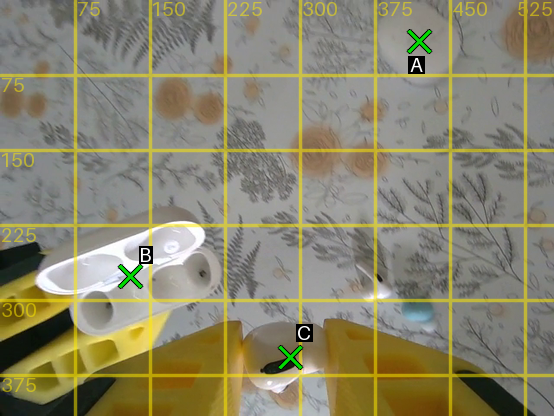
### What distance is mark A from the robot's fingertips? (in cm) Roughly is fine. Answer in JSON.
{"value_cm": 22}

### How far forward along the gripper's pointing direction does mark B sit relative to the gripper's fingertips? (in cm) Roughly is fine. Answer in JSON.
{"value_cm": 4}

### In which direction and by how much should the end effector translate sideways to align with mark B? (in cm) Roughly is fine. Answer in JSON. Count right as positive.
{"right_cm": -6}

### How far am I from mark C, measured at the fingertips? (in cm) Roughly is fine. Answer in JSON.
{"value_cm": 1}

